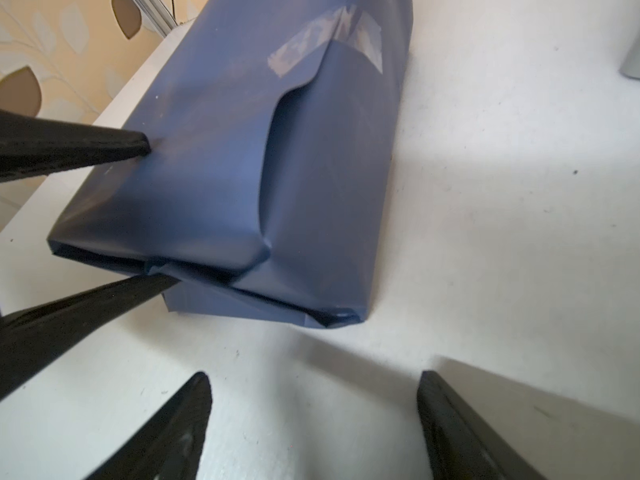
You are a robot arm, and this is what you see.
Q: distance between point (182, 24) and point (217, 168)?
a) 28.9 inches
b) 16.8 inches
Answer: a) 28.9 inches
Which one's nearer, point (217, 168) or point (43, 439)?
a) point (43, 439)
b) point (217, 168)
Answer: b) point (217, 168)
What distance is point (443, 317) from the camera at?
a) 4.2 inches
b) 8.6 inches
Answer: a) 4.2 inches
Is point (223, 133) less than 2 inches out from the lens?
a) Yes
b) No
Answer: b) No
quick q: point (507, 251) under 1.7 inches from the cam?
a) No
b) Yes
Answer: a) No
How much distance separates the camera from point (319, 74)?
a) 3.9 inches
b) 8.2 inches
Answer: a) 3.9 inches
